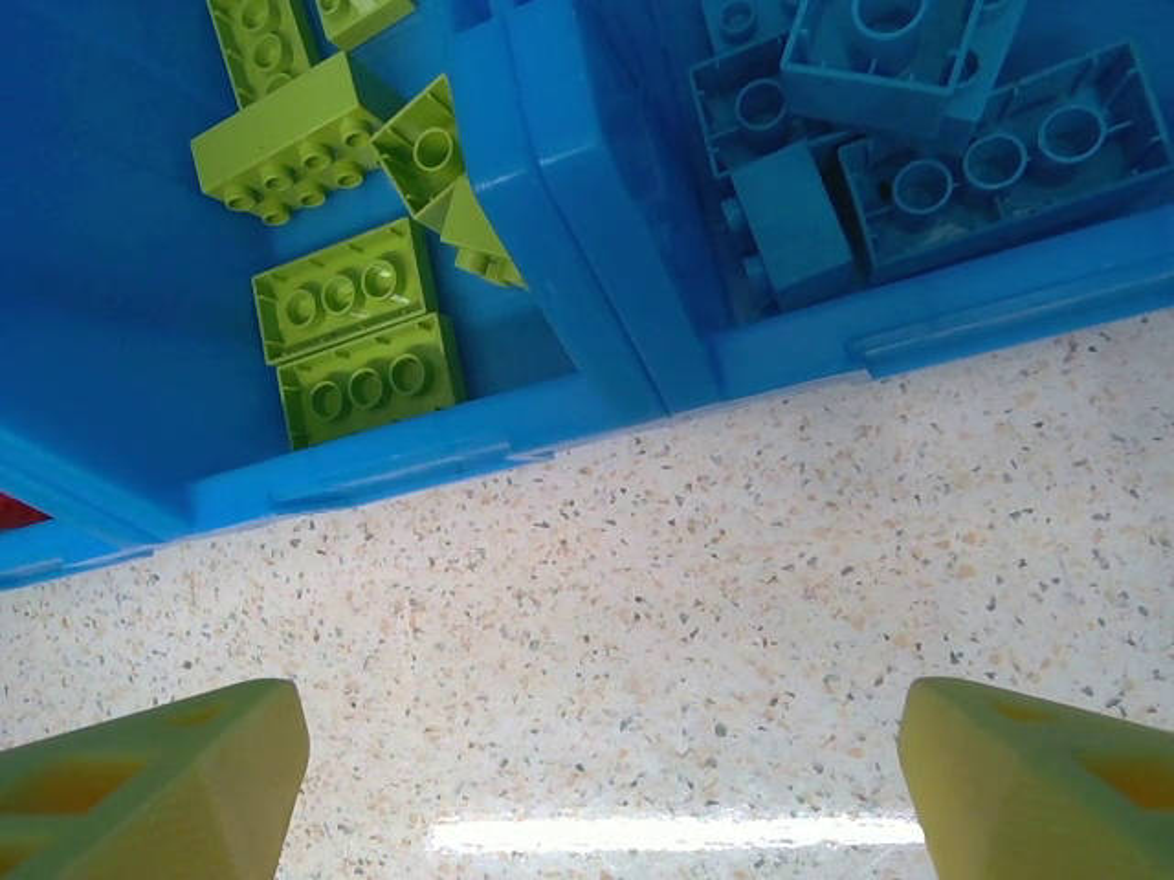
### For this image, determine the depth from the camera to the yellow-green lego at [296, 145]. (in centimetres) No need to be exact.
22 centimetres

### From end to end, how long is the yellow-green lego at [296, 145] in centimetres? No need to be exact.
7 centimetres

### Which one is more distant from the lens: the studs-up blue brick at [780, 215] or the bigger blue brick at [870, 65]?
the studs-up blue brick

